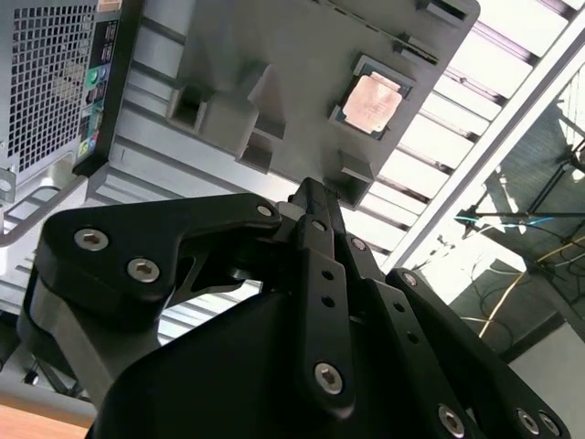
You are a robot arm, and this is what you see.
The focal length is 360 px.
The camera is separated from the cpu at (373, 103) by 13 in.
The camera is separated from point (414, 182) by 15 in.
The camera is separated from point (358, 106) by 13 in.
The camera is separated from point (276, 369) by 3 in.
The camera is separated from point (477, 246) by 55 in.
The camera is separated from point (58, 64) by 10 in.
